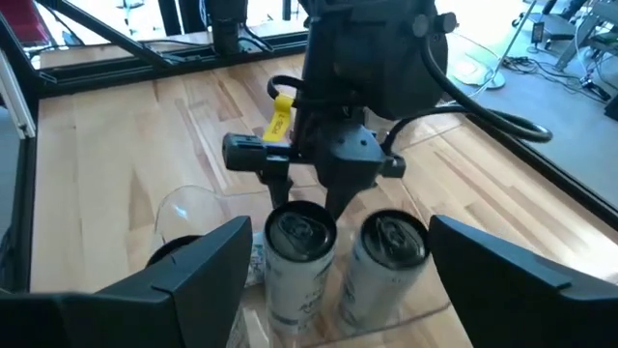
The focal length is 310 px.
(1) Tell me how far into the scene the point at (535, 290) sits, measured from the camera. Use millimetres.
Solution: 62 millimetres
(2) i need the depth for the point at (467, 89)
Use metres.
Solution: 2.389 metres
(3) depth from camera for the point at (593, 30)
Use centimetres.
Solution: 259.2 centimetres
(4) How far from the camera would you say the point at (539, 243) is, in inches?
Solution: 17.2 inches
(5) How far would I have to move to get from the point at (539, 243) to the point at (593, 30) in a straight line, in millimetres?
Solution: 3218 millimetres
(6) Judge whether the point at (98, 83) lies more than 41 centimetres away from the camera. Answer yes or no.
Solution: Yes
